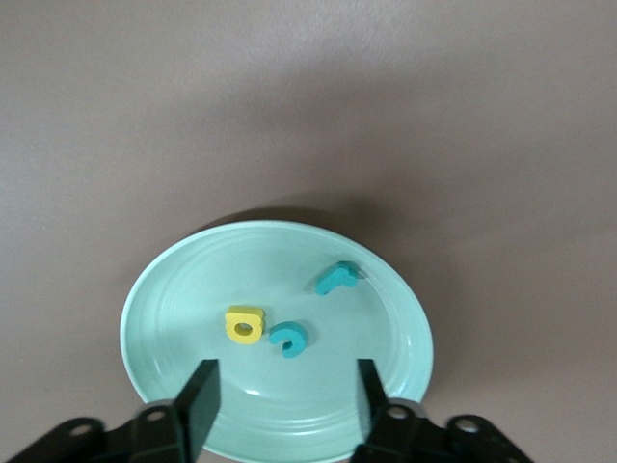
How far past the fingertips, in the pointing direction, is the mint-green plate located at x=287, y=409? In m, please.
0.107
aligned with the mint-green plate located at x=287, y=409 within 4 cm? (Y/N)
N
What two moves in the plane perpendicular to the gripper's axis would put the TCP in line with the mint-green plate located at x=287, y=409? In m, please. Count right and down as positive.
(-0.008, 0.077)
